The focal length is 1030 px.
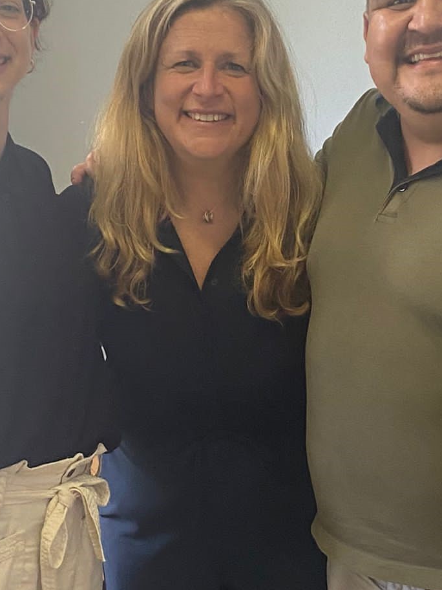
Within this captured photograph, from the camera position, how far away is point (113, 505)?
1542mm

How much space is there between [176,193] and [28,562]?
1.90 feet

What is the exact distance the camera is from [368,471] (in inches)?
52.4

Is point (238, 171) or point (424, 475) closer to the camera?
point (424, 475)

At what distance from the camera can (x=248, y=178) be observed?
4.92 ft

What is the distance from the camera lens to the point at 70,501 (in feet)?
4.48

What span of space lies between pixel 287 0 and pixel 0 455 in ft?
3.18

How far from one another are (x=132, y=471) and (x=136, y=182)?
16.8 inches

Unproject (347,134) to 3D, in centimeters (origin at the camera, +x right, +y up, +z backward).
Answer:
(19, 24, -154)

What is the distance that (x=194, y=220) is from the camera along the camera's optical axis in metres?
1.53

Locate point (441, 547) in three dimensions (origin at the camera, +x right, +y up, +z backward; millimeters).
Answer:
(275, -316, -1283)

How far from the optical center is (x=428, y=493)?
128 cm

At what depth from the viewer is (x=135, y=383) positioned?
58.6 inches

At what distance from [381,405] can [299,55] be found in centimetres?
75

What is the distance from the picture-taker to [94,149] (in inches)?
63.1

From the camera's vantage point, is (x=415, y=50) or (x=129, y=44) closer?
(x=415, y=50)

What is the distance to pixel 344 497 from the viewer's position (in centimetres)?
137

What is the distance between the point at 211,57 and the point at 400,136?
294mm

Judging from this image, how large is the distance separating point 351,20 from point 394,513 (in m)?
0.86

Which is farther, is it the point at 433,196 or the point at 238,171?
the point at 238,171

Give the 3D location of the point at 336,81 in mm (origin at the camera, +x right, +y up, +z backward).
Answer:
(198, 364, -1778)
